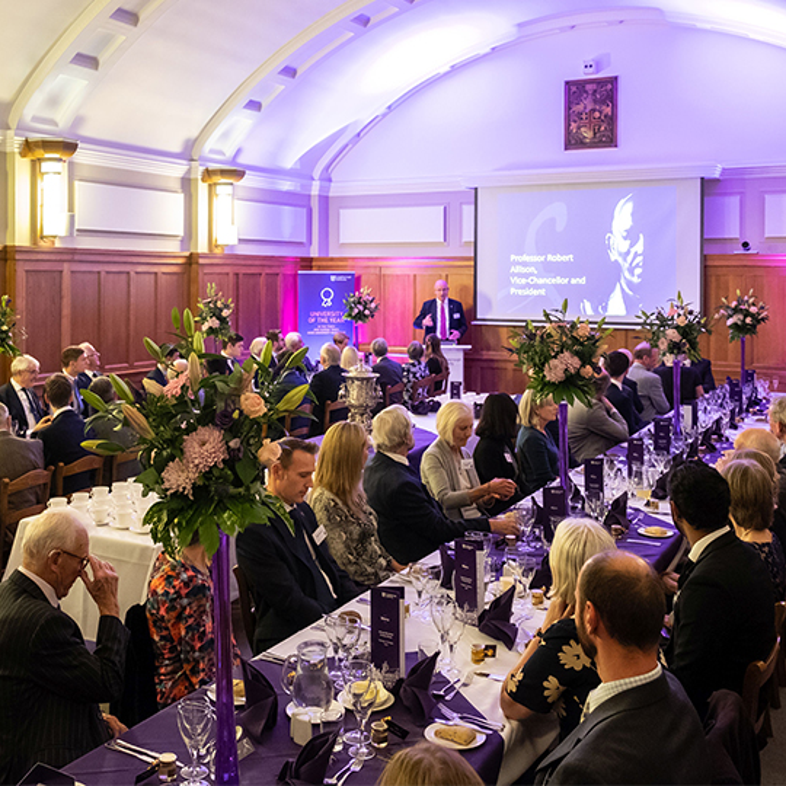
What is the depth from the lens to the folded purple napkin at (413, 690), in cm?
301.8
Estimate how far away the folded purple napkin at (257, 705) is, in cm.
289.5
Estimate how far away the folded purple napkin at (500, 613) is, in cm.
365.1
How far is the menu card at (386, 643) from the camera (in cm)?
314.1
